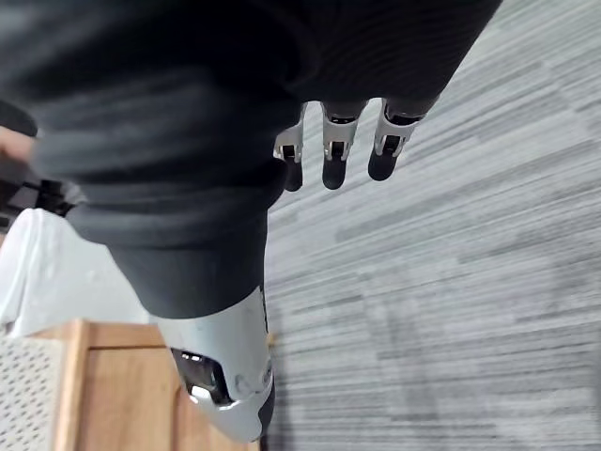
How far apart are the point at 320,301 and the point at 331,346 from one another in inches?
4.08

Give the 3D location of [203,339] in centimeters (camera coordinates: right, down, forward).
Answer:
(-2.3, 2.7, 7.3)

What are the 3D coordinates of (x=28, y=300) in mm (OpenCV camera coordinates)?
(-695, 172, 736)

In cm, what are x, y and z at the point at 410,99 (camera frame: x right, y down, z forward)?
(3.2, -3.7, 7.6)

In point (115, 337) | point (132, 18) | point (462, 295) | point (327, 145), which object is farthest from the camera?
point (462, 295)

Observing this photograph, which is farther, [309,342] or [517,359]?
[309,342]

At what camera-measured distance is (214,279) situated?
64 mm

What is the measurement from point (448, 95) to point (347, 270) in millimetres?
444

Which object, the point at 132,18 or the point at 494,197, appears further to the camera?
the point at 494,197

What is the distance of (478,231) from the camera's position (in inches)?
20.45

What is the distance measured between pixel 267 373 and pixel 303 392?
646 mm

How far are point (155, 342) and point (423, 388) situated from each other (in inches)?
18.41

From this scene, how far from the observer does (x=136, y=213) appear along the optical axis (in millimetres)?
54

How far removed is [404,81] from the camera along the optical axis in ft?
0.211

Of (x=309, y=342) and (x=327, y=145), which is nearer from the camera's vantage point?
(x=327, y=145)

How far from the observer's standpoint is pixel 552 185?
471 mm

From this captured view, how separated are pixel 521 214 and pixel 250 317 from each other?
1.907 ft

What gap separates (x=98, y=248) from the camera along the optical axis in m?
0.916

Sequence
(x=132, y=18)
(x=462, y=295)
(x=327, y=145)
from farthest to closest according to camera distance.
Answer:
(x=462, y=295), (x=327, y=145), (x=132, y=18)

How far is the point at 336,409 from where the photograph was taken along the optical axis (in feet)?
1.965

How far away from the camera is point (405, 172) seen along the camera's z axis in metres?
0.632

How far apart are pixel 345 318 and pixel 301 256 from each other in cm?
19.7

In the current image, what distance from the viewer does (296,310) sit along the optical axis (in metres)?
0.717
